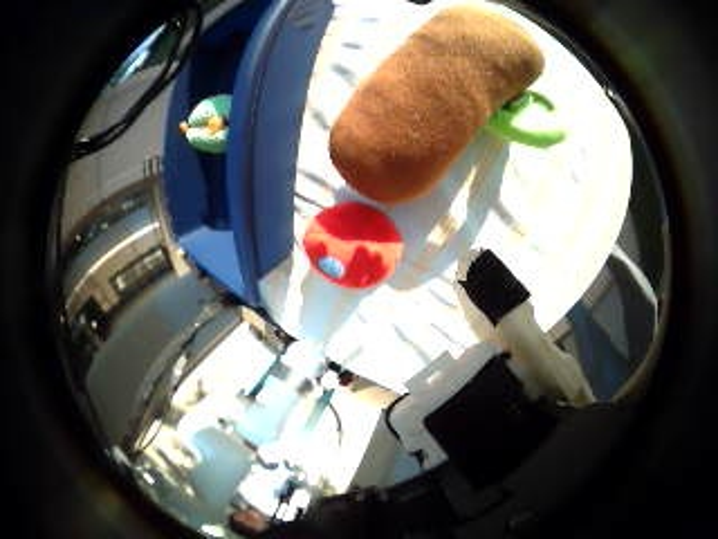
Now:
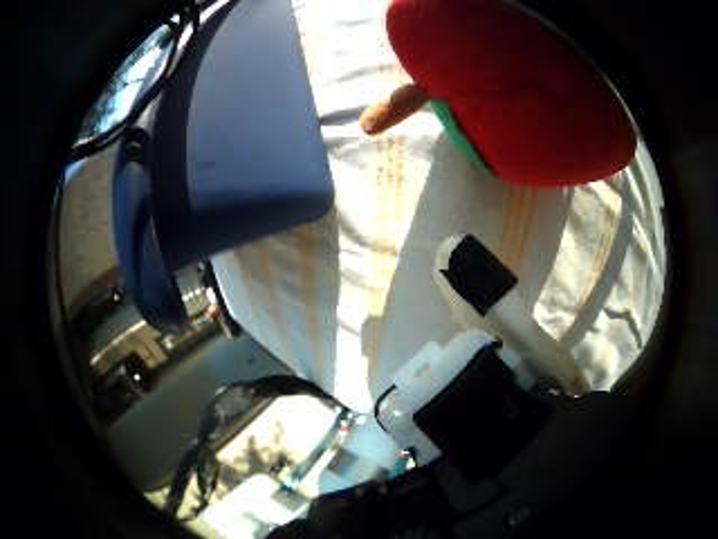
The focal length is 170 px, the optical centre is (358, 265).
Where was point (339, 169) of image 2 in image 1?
[299, 221]
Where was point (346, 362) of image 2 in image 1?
[290, 304]
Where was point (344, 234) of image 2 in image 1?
[297, 247]
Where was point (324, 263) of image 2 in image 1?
[286, 255]
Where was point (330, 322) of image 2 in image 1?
[285, 281]
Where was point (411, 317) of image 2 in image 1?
[320, 287]
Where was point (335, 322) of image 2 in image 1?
[287, 282]
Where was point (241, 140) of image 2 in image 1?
[264, 231]
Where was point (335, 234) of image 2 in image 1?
[293, 245]
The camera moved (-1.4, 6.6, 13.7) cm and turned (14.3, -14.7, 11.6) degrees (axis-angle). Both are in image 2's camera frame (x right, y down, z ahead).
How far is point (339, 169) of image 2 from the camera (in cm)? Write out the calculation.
In image 1: (299, 221)
Lens distortion: too large to triangulate
Depth by eye ≈ 9.2 cm
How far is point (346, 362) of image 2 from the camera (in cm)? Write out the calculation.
In image 1: (290, 304)
Lens distortion: too large to triangulate
Depth by eye ≈ 16.5 cm
